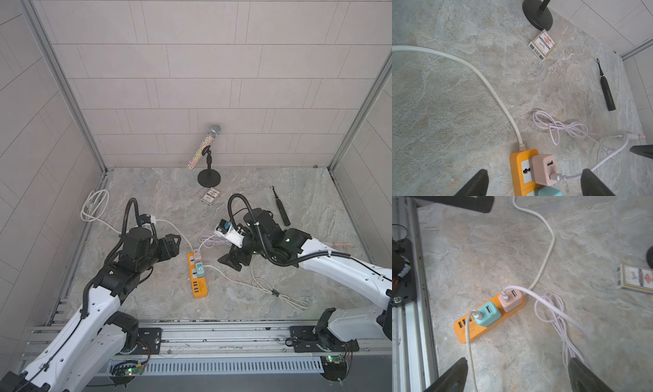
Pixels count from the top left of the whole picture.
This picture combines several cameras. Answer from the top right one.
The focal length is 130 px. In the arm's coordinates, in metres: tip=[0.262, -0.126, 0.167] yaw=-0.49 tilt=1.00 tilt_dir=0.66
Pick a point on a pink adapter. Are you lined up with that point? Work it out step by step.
Pink adapter: pixel (543, 169)
Going straight down, the gripper lands at: (487, 165)
Error right in the image ≈ 0.076 m
Error up in the image ≈ -0.004 m
Image right, in the arm's axes = (cos(yaw), sin(yaw)) = (cos(-0.49), sin(-0.49)) = (0.882, -0.471)
Image up, in the arm's axes = (-sin(yaw), cos(yaw)) = (0.471, 0.882)
Move = error right · image right + error up · image up = 0.076 · (0.882, -0.471) + (-0.004) · (0.471, 0.882) = (0.065, -0.039) m
Goal = tip + move = (0.262, -0.126) + (0.065, -0.039) = (0.327, -0.165) m
Distance to move = √(0.065² + (-0.039)²) = 0.076 m
Lined up (within 0.02 m)? 0.076 ≥ 0.02, so no
